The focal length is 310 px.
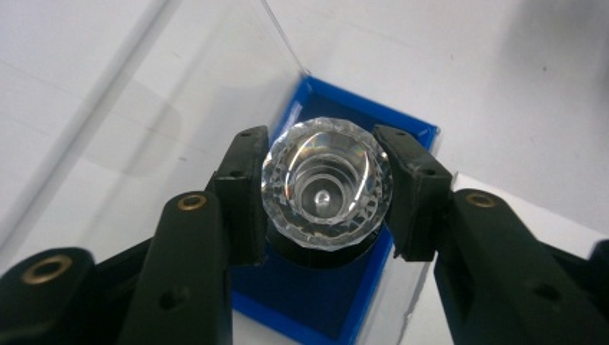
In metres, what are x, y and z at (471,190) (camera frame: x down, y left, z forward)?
(0.005, -0.044, 0.081)

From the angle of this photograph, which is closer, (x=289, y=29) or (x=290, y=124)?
(x=290, y=124)

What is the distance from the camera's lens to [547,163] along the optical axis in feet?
0.600

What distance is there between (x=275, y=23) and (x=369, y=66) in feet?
0.231

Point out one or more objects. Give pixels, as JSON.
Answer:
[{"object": "shallow clear plastic ink-pad case", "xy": [309, 304]}, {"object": "clear faceted crystal-topped round stamp", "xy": [326, 193]}]

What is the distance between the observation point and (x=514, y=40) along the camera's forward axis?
20.2 cm

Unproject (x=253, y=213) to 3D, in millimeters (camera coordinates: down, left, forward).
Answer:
(11, 13, 83)

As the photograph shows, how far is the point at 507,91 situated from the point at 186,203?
205 mm

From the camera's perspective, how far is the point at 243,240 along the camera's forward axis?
85mm

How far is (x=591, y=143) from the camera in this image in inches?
7.28

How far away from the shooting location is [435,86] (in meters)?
0.196

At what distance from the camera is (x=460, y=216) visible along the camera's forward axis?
7.2 centimetres

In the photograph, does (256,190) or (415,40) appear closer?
(256,190)

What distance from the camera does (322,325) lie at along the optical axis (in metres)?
0.152

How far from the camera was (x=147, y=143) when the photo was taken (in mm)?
192

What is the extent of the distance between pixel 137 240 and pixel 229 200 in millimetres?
127

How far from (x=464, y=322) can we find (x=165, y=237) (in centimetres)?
6.6

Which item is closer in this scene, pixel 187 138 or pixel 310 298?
pixel 310 298
